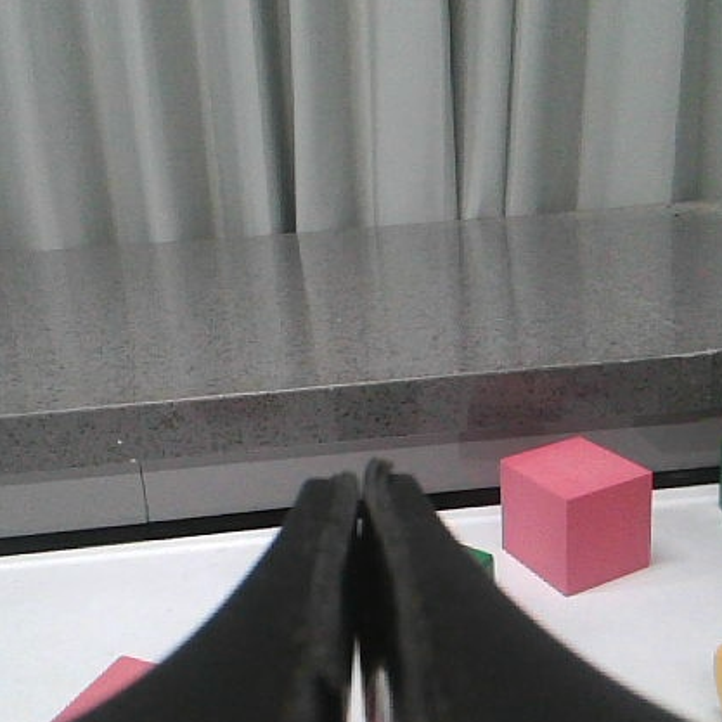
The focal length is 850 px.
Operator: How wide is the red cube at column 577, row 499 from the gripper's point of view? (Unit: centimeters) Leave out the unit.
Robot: 8.2
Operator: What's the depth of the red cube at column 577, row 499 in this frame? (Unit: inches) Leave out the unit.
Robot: 17.8
